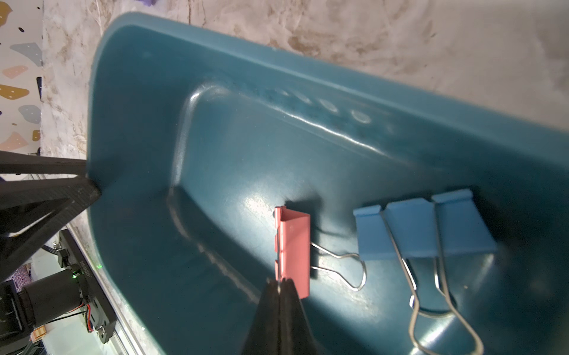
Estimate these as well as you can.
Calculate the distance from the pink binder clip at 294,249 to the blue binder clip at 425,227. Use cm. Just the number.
6.5
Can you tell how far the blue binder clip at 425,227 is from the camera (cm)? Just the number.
9.0
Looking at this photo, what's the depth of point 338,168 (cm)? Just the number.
11.8
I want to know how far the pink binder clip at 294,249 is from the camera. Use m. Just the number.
0.115
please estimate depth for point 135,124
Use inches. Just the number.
5.9
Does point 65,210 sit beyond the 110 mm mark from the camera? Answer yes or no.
Yes
